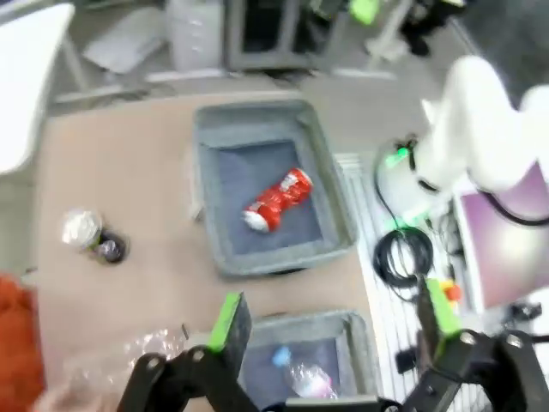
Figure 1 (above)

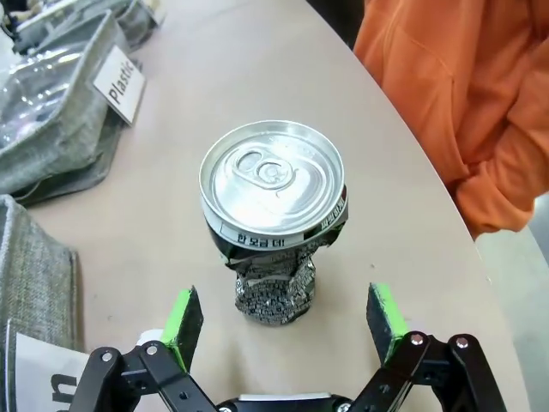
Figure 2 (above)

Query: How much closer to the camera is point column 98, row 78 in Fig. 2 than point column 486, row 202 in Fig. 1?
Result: 413 millimeters
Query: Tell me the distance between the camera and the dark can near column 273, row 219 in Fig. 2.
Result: 109 millimeters
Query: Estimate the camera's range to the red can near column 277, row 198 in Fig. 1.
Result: 510 millimeters
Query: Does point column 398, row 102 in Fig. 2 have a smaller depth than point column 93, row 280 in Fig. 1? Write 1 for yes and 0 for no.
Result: 1
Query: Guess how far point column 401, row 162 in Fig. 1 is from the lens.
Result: 656 millimeters
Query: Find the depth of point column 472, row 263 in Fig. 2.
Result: 216 millimeters
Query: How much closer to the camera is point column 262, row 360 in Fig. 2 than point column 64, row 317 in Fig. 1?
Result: 222 millimeters
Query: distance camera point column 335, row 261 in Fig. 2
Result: 230 millimeters
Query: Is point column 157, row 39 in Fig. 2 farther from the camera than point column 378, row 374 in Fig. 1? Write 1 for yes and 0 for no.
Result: 0
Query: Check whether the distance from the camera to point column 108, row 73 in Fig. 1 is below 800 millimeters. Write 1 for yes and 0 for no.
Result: 0
